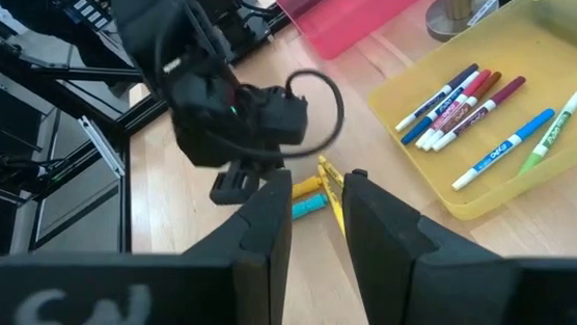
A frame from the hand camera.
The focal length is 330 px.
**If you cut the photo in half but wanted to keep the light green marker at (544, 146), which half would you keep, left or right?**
right

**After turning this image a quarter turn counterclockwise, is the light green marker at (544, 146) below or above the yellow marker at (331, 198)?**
above

